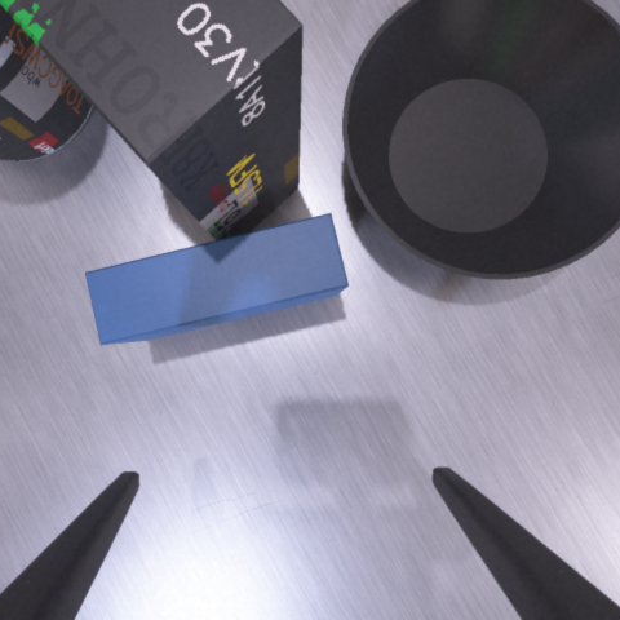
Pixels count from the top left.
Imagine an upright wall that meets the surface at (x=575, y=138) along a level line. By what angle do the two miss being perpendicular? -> 54°
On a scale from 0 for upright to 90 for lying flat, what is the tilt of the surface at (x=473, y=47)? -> 36°
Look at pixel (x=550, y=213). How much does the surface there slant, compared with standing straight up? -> 36°
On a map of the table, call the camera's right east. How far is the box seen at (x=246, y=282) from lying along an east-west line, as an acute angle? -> 13°
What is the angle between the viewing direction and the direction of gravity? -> 3°
